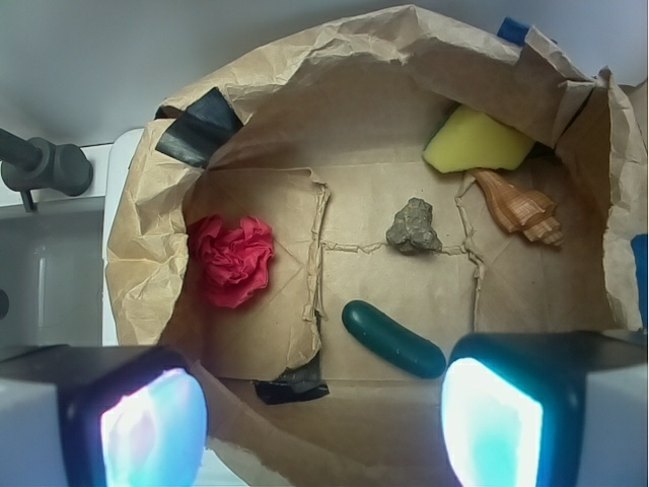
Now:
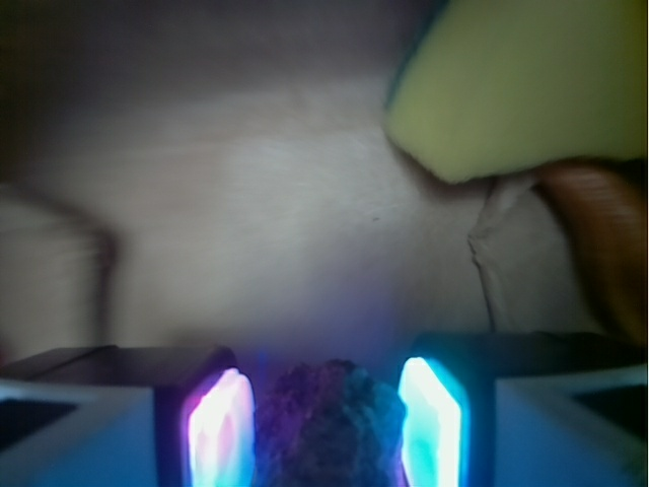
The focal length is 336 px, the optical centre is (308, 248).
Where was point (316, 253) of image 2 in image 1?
[397, 201]
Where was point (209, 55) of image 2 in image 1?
[363, 131]
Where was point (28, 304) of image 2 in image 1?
[283, 218]
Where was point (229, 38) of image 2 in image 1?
[371, 126]
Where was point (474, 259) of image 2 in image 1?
[456, 205]
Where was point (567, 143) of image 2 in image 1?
[481, 160]
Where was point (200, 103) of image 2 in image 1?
[356, 147]
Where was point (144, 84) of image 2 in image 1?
[338, 139]
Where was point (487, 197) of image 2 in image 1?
[461, 183]
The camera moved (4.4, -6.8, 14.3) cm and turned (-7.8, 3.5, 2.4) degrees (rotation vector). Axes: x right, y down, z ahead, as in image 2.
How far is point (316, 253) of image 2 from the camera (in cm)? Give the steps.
Same point in image 1: (397, 201)
Lens distortion: small
Corrected for the turn = (397, 201) rotated by (7.8, -3.5, -2.4) degrees = (375, 151)
Parallax in y = 151 − 253 = -102 px
Pixels from centre = 151 − 248 = -97 px
Depth = (focal length × move down − pixels from centre × move ahead) ÷ parallax = (336 × (-6.8) − (-97) × 14.3) ÷ (-102) = (-2284.8 − (-1387.1)) ÷ (-102) = -897.7 ÷ (-102) = 8.8 cm
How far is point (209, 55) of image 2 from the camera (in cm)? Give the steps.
Same point in image 1: (363, 131)
Lens distortion: too large to triangulate
Depth by eye ≈ 7.7 cm
